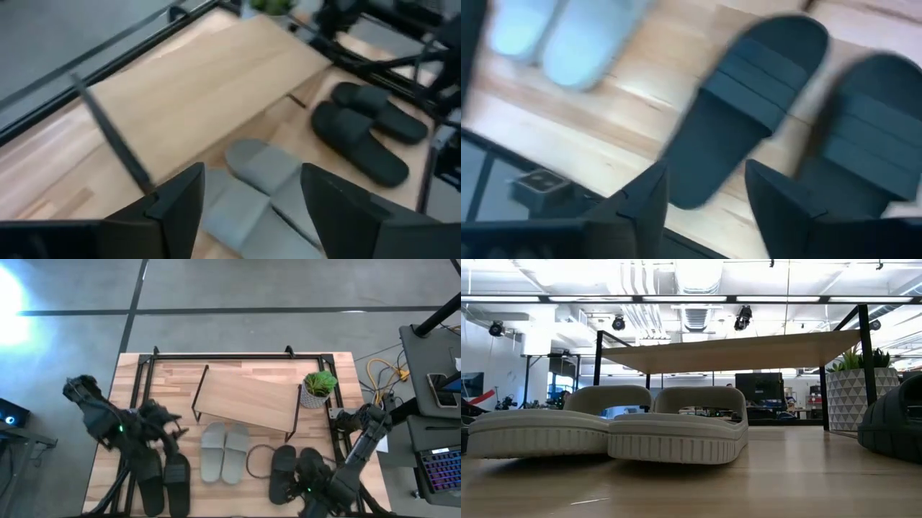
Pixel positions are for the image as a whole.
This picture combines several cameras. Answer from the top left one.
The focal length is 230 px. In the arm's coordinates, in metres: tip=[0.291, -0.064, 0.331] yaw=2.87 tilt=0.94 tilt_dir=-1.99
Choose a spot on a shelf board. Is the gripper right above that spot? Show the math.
Shelf board: pixel (195, 93)
Spot straight below the gripper: (199, 253)
Error right in the image ≈ -0.037 m
Error up in the image ≈ 0.218 m
Image right, in the arm's axes = (cos(yaw), sin(yaw)) = (cos(2.87), sin(2.87)) = (-0.963, 0.268)
Image up, in the arm's axes = (-sin(yaw), cos(yaw)) = (-0.268, -0.963)
Move = error right * image right + error up * image up = -0.037 * (-0.963, 0.268) + 0.218 * (-0.268, -0.963) = (-0.023, -0.220) m
New position = tip + move = (0.291, -0.064) + (-0.023, -0.220) = (0.268, -0.284) m
Length of the move = sqrt((-0.023)^2 + (-0.220)^2) = 0.221 m
Lined up (within 0.02 m)? 0.221 >= 0.02, so no
